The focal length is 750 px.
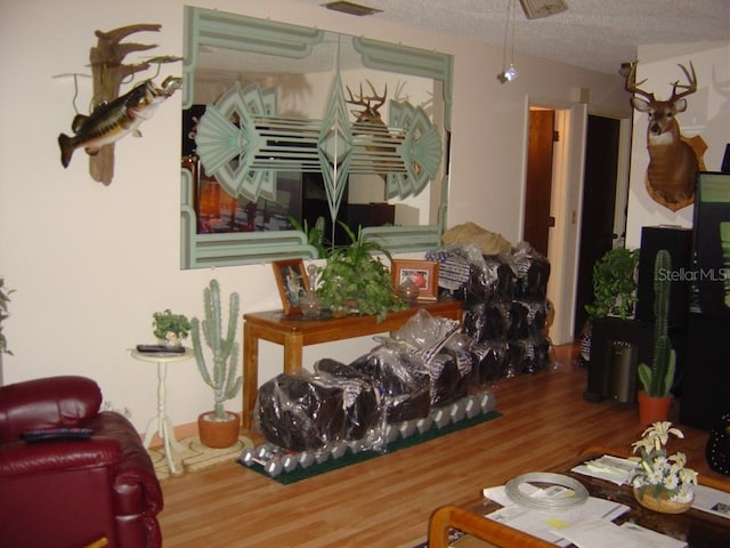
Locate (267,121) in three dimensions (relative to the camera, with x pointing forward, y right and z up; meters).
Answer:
(4.26, -0.56, 0.87)

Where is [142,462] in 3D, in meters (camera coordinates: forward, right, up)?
(2.71, -0.81, -0.68)

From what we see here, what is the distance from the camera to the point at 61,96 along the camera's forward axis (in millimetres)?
3473

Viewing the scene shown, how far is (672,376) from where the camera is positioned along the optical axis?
14.9 ft

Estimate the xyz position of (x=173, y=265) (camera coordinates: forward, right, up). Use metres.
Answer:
(3.98, -1.02, 0.05)

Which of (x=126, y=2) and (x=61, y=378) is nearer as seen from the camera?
(x=61, y=378)

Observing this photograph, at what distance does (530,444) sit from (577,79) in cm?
354

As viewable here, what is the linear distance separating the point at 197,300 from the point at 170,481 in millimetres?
996

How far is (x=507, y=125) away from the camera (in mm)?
5848

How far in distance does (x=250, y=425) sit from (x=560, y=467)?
6.37 ft

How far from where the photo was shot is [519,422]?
4613 mm

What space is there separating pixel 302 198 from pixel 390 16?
1.29 metres

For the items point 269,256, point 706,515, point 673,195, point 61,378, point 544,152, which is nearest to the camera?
point 706,515

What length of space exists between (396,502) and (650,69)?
374 cm

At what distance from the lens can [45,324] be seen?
11.6 feet

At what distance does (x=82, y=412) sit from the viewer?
299 centimetres

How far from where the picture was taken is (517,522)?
2.42m

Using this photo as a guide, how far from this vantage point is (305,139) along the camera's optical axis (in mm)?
4445

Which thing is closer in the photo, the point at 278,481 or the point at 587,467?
the point at 587,467

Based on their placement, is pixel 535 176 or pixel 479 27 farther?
pixel 535 176

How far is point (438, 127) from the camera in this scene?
5.32m

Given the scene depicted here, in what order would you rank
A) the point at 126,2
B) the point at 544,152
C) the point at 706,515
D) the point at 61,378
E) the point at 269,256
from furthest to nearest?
the point at 544,152, the point at 269,256, the point at 126,2, the point at 61,378, the point at 706,515

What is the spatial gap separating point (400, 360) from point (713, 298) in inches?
74.1
